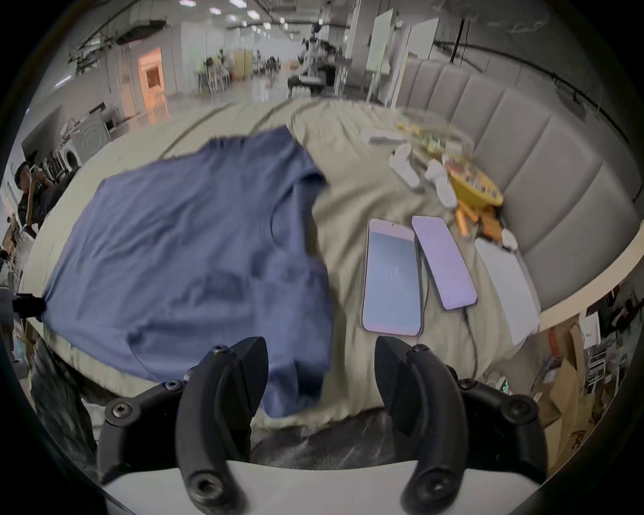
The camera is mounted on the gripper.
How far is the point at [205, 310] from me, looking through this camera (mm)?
180 millimeters
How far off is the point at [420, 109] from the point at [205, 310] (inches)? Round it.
41 inches
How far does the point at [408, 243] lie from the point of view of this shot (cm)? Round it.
26 centimeters
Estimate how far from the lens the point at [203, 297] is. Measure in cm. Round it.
19 centimeters
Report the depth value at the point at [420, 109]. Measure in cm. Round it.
62 centimeters
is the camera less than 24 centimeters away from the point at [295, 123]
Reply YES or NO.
NO
